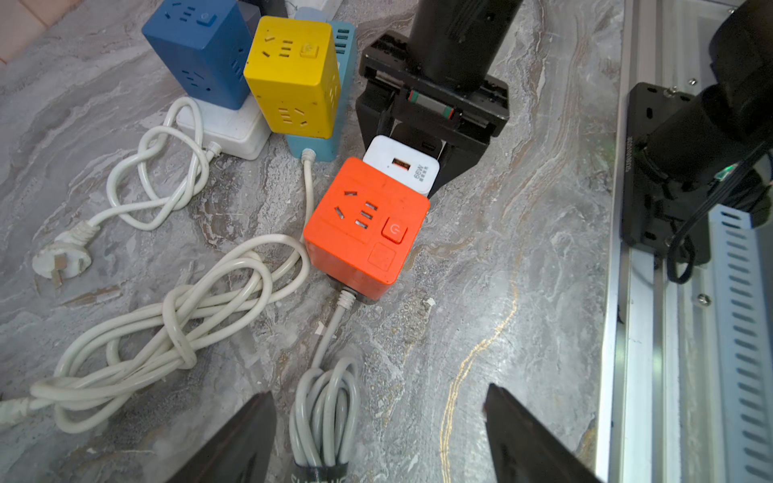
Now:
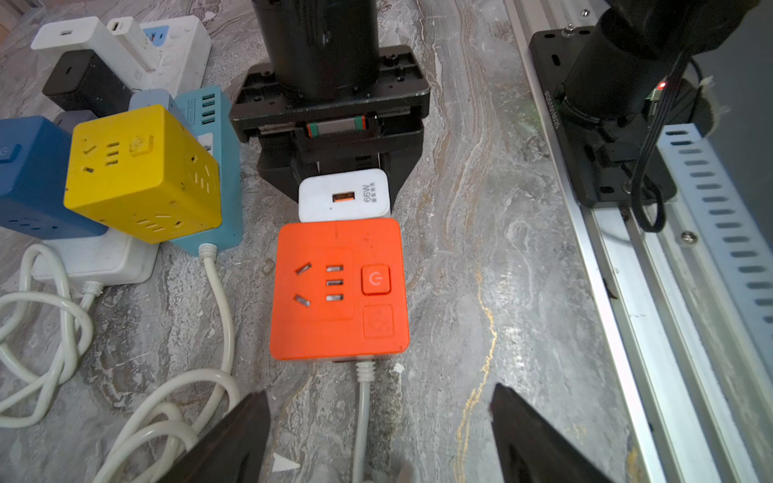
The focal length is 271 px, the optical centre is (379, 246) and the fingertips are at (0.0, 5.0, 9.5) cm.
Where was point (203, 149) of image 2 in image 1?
[337, 72]
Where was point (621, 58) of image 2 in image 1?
[709, 130]
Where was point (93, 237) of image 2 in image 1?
[228, 109]
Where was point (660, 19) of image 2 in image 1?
[758, 106]
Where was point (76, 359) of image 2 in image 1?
[190, 196]
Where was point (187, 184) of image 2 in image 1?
[326, 94]
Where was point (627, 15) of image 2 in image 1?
[729, 96]
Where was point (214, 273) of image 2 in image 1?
[310, 175]
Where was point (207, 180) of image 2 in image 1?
[333, 98]
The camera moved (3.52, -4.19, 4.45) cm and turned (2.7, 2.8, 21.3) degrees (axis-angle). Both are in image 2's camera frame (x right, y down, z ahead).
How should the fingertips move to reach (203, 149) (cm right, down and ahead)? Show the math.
In image 1: (337, 72)
Lens distortion: small, but non-square pixels can throw off triangulation
Depth by eye ~ 20.6 cm
Right of the camera ~ -13.4 cm
Down from the camera ~ -6.9 cm
Offset = (right, down, depth) - fingertips = (-13.4, -6.9, 20.6) - (0.0, 5.0, 9.5) = (-13.4, -11.9, 11.1) cm
Is that point where the fingertips would close? no
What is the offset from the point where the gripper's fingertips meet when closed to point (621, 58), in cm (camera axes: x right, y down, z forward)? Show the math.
In image 1: (709, 130)
Lens distortion: small
Corrected for the turn = (709, 130) rotated by (-2.7, -2.8, -21.3) degrees = (614, 50)
Disparity in y = 50 - 58 = -8 px, too small to triangulate
Depth by eye ~ 19.5 cm
Right of the camera ~ 17.4 cm
Down from the camera ~ -12.8 cm
Offset = (right, down, depth) - fingertips = (17.4, -12.8, 19.5) - (0.0, 5.0, 9.5) = (17.4, -17.8, 10.0) cm
Is that point where the fingertips would close? no
